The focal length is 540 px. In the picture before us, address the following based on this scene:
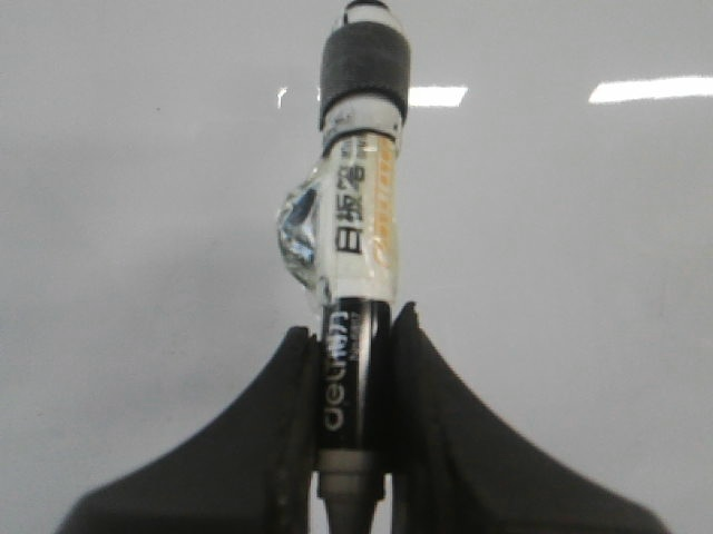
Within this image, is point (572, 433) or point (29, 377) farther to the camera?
point (572, 433)

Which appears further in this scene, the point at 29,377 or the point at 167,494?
the point at 29,377

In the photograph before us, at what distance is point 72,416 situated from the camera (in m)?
0.240

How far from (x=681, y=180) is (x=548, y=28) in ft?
0.337

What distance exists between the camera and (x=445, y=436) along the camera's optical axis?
7.8 centimetres

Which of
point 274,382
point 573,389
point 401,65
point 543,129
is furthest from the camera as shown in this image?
point 573,389

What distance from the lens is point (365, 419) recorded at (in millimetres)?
107

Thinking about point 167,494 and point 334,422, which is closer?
point 167,494

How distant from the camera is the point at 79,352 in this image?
0.236 meters

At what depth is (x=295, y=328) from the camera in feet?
0.392

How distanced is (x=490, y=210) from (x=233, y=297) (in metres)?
0.125

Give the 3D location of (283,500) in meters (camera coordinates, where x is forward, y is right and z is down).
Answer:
(0.066, -0.009, 0.031)

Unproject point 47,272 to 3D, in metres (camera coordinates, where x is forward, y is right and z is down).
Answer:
(0.227, -0.128, 0.012)

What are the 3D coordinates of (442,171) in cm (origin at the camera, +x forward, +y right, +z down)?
(24.9, 3.9, -3.2)

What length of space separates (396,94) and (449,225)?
131 millimetres

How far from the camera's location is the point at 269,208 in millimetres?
238

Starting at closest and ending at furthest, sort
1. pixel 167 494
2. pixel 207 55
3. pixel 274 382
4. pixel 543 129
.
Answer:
pixel 167 494 < pixel 274 382 < pixel 207 55 < pixel 543 129

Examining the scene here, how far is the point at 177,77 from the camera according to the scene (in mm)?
222

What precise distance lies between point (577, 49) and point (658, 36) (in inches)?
1.63

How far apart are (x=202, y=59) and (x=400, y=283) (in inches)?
5.09

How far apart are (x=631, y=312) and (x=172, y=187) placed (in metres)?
0.232

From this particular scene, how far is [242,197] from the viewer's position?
0.235 metres

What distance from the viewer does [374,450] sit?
106mm
